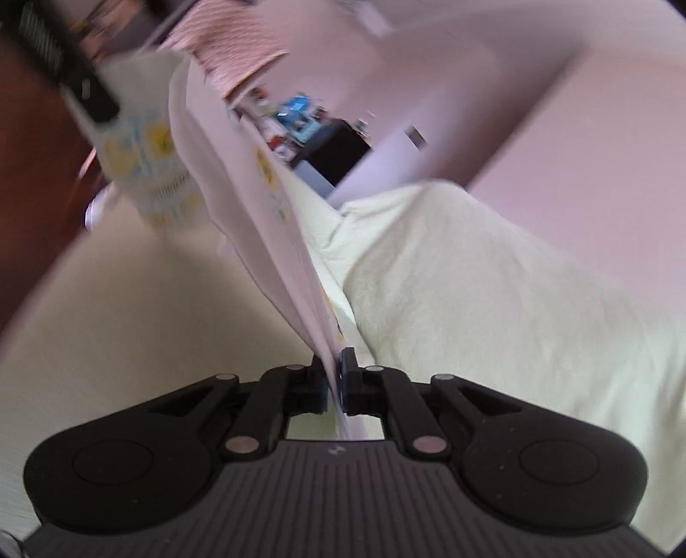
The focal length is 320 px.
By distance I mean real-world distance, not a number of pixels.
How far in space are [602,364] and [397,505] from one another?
1.560 feet

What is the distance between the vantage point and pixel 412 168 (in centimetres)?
219.9

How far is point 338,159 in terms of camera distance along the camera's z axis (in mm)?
2000

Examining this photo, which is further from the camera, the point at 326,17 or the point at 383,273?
the point at 326,17

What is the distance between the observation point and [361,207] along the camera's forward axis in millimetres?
857

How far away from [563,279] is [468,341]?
194 millimetres

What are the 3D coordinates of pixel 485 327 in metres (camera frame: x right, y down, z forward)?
(0.239, 0.083, 0.476)

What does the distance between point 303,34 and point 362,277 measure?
3.428 metres

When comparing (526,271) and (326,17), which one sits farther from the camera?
(326,17)

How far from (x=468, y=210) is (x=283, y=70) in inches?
126.61

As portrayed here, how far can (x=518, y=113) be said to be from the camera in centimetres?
226.0

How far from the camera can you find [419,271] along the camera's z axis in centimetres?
61.2

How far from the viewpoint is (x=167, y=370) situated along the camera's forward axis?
0.181m

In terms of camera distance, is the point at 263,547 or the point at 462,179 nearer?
the point at 263,547

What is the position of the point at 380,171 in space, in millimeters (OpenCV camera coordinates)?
(295, -736, 2146)

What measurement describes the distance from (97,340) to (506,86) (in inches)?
123.05

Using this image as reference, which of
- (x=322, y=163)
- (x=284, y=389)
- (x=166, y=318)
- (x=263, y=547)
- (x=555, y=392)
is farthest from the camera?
(x=322, y=163)

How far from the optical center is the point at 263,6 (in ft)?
8.054

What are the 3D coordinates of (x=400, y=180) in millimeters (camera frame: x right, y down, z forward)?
(445, -689, 2205)

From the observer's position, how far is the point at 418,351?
1.723ft

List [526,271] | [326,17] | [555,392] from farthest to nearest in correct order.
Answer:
[326,17]
[526,271]
[555,392]

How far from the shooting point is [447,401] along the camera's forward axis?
0.242ft

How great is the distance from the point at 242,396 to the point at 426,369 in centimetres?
46.7
